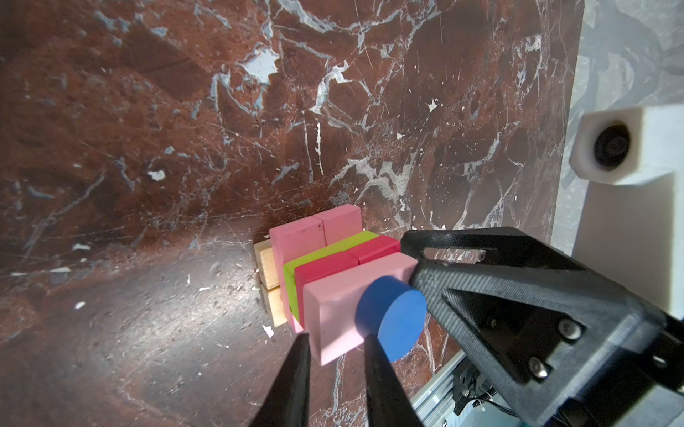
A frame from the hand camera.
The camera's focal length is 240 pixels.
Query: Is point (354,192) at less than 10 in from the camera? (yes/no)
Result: yes
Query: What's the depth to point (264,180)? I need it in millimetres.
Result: Its depth is about 148 mm.
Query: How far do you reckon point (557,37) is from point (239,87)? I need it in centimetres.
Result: My estimate is 47.5 cm.
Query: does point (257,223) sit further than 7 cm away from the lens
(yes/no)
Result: yes
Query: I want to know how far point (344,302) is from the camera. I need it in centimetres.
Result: That's 9.9 cm.
